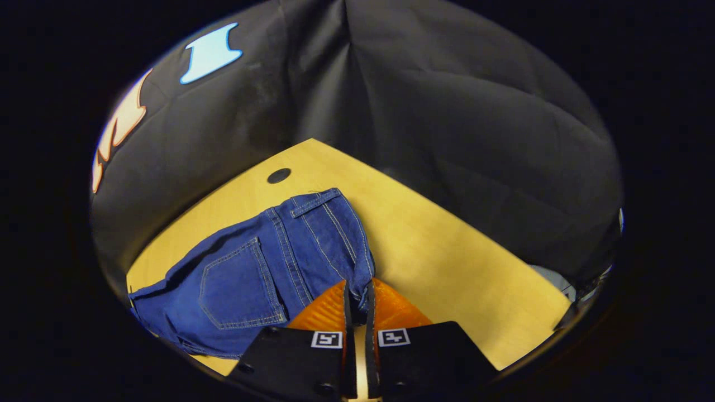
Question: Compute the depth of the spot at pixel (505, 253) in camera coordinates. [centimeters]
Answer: 15.8

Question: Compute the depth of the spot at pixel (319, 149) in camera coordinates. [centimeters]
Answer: 41.5

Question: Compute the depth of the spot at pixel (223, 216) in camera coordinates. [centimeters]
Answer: 28.1

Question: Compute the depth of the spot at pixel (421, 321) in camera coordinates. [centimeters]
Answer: 7.4

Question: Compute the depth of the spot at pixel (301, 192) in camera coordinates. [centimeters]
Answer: 29.6

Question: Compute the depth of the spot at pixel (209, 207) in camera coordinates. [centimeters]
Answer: 31.5

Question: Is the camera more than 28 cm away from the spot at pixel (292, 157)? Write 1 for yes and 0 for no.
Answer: 1

